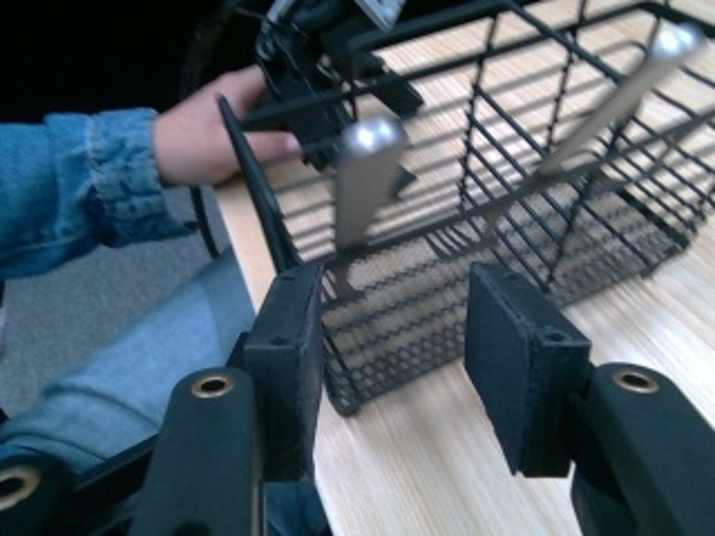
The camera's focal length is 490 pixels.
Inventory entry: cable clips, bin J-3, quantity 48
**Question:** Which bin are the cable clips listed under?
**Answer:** The cable clips are listed under bin J-3.

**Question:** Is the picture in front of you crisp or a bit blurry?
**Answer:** It is a bit blurry, with soft edges and some grain.

**Question:** Given the point at (81,416) and the point at (117,275), return the one farther from the camera.
**Answer:** the point at (117,275)

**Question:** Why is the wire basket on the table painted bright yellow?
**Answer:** It isn't yellow; it's black.

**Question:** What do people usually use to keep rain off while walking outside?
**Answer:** An umbrella or a raincoat.

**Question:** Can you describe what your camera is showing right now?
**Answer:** My gripper's two dark jaws are in front of a black wire basket holding metal utensils on a pale wooden table, with a person's hand and denim-clad arm at the left.

**Question:** how far away is the denim sleeve seen at (5,188) from the camera in this shot
**Answer:** 309 mm

